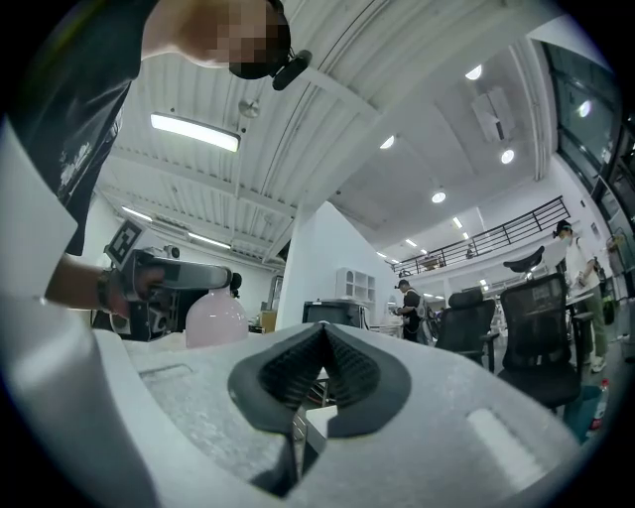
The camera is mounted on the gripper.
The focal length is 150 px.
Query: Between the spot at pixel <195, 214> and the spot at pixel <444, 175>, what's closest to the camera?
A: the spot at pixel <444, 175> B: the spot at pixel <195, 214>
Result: B: the spot at pixel <195, 214>
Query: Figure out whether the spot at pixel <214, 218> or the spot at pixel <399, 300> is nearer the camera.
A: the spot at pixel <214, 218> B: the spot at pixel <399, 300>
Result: A: the spot at pixel <214, 218>
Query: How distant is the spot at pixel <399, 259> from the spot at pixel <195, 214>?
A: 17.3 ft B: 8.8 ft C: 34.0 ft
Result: C: 34.0 ft
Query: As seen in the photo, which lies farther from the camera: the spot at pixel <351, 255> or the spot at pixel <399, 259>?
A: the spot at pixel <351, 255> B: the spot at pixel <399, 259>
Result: B: the spot at pixel <399, 259>
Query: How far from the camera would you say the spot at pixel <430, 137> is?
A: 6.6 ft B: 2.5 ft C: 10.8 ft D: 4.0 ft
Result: C: 10.8 ft
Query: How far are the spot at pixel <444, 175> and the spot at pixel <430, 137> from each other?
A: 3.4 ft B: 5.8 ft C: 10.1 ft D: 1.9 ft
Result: B: 5.8 ft
